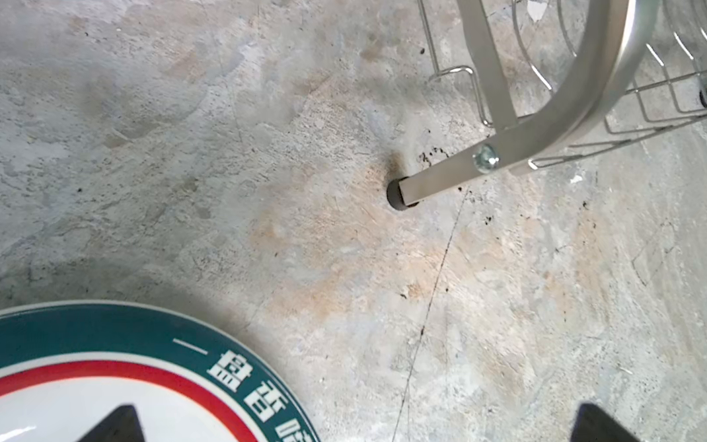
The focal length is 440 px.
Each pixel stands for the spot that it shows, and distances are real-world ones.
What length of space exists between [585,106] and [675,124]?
0.969ft

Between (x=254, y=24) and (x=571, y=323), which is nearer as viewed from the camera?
(x=254, y=24)

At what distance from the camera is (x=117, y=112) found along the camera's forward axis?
187 mm

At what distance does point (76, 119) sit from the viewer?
181mm

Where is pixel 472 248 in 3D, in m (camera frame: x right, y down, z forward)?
(0.067, 0.013, 0.253)

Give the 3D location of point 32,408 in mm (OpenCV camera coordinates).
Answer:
(-114, 61, 168)

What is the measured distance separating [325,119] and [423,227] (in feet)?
0.246

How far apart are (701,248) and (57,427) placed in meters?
0.406

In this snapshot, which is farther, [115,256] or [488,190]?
[488,190]

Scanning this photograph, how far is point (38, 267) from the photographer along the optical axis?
17.3cm

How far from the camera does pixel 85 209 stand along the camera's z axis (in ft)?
0.592

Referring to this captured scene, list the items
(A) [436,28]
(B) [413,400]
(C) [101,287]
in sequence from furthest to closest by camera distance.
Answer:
(A) [436,28] → (B) [413,400] → (C) [101,287]

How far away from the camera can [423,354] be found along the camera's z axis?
235 millimetres

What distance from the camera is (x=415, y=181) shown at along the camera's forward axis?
8.23 inches

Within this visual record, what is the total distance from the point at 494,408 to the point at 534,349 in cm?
4.0

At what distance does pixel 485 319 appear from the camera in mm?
252

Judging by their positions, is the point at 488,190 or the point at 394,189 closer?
the point at 394,189

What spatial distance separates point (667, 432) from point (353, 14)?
1.027 ft

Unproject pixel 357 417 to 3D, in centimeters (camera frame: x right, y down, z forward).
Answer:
(0.2, 8.4, 21.9)

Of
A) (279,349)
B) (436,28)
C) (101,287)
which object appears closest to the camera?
(101,287)

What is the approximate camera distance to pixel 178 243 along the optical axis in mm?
193

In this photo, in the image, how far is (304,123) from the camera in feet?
0.720

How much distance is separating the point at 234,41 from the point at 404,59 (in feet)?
0.312
